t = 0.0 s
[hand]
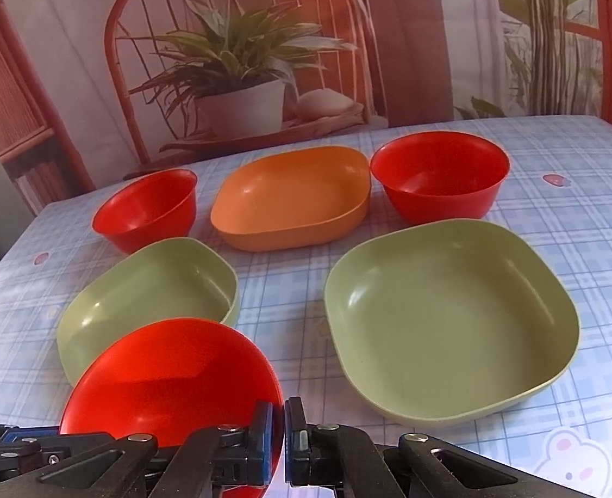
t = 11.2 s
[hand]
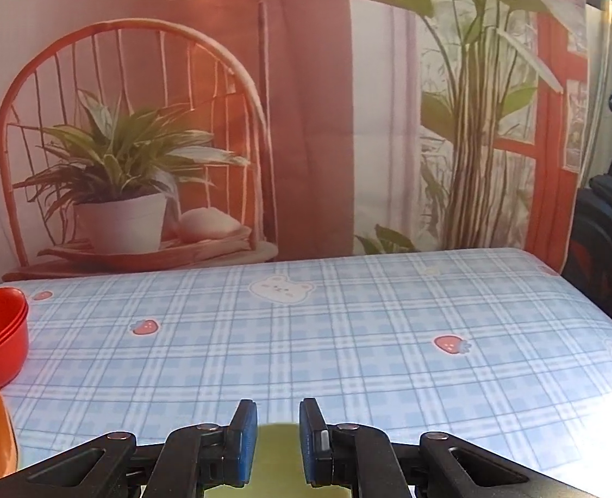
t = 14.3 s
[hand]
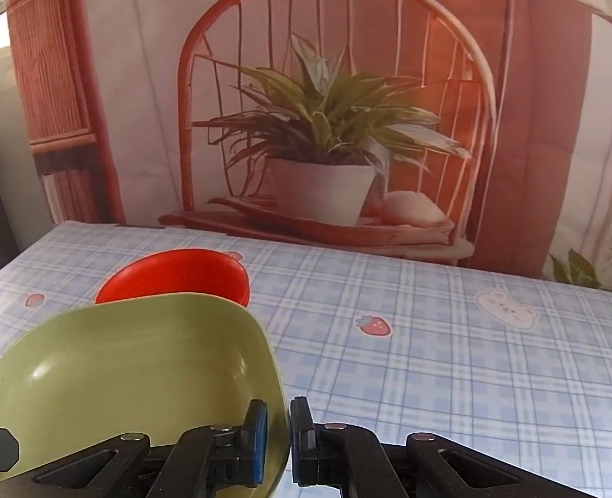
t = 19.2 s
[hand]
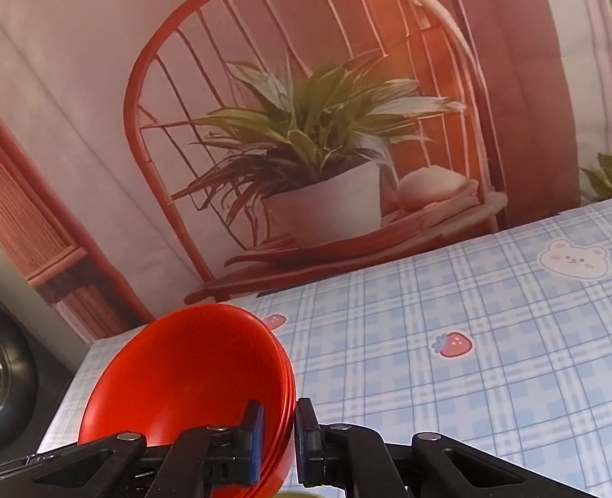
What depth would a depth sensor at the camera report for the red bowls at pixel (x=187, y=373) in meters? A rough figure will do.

Approximately 0.18 m.

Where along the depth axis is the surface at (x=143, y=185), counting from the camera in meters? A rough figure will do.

Approximately 0.48 m.

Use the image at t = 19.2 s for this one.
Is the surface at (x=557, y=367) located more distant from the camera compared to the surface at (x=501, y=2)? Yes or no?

No.

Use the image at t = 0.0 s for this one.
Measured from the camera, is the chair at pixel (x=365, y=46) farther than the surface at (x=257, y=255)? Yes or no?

Yes.

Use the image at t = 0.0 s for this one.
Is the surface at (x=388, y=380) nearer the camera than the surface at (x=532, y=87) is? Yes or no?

Yes.

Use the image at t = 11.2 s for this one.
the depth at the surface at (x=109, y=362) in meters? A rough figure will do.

Approximately 0.31 m.

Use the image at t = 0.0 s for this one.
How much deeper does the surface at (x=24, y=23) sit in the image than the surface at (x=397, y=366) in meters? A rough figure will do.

Approximately 0.25 m.

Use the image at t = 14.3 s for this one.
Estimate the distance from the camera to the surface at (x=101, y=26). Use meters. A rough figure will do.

Approximately 0.47 m.

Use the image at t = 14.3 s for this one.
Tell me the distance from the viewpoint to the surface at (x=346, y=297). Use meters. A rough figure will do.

Approximately 0.37 m.

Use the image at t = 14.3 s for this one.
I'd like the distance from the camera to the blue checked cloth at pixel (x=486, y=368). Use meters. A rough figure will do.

Approximately 0.29 m.

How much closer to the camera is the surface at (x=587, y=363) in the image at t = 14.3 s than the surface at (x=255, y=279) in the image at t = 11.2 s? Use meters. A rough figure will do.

0.15 m.

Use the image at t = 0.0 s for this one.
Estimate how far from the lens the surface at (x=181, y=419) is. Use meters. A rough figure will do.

Approximately 0.17 m.

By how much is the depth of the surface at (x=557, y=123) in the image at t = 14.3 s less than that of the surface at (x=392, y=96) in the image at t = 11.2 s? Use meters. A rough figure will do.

0.09 m.

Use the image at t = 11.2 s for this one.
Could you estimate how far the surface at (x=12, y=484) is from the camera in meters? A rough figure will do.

Approximately 0.05 m.

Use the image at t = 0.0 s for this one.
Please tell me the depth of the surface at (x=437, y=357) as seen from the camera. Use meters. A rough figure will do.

Approximately 0.23 m.

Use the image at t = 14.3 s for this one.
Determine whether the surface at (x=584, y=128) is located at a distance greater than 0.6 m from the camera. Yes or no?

No.

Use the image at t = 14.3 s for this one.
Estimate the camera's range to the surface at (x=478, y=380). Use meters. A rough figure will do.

Approximately 0.28 m.

